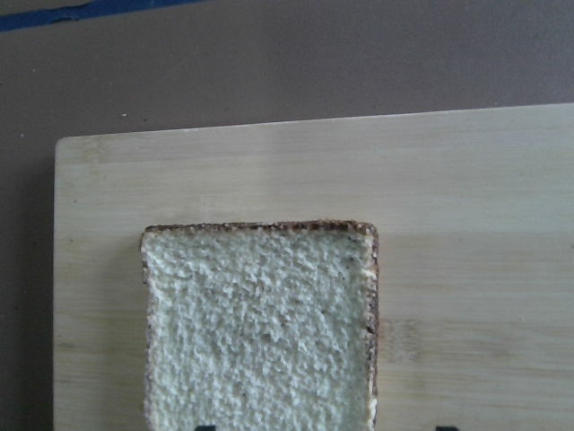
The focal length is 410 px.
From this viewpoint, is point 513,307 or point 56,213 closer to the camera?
point 513,307

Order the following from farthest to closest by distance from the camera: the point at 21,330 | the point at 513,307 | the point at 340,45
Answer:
the point at 21,330 > the point at 340,45 > the point at 513,307

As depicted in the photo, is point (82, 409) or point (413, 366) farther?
point (82, 409)

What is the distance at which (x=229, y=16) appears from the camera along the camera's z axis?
0.221m

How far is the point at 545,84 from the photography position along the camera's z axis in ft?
0.619

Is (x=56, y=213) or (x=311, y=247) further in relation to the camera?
(x=56, y=213)

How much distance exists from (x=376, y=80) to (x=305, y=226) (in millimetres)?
83

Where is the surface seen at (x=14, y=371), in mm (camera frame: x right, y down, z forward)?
(-153, 88, 231)

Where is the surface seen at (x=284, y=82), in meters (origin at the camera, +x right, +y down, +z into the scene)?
(-0.002, -0.067, 0.212)

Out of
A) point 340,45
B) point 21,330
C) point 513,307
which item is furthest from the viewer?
point 21,330

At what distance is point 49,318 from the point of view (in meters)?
0.229

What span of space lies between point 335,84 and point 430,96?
0.150 feet

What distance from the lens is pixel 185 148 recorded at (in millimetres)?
212

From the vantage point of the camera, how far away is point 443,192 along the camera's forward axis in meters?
0.185

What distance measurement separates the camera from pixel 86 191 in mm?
221

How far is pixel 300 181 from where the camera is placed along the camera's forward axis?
0.652 ft

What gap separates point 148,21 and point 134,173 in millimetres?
87

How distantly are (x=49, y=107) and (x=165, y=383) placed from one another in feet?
0.551

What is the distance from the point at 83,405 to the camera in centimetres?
21.5

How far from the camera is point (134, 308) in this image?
212mm

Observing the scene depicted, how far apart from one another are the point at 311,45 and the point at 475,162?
99 millimetres

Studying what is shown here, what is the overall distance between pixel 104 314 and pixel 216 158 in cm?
10.0

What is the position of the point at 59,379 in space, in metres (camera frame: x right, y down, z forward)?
(-0.121, 0.087, 0.218)
